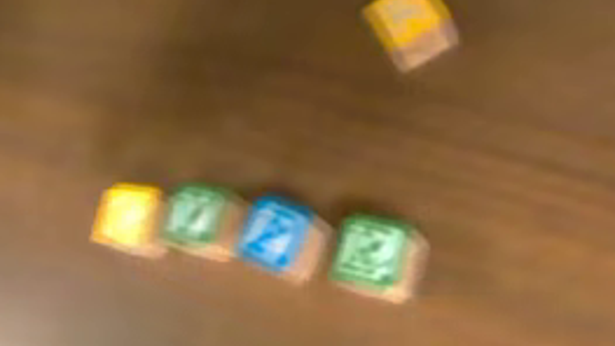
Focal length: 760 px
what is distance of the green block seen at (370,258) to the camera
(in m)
approx. 0.349m

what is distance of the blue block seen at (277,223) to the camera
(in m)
approx. 0.375m

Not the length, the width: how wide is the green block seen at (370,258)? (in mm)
approx. 32mm

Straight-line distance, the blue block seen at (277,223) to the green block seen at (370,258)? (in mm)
approx. 52mm

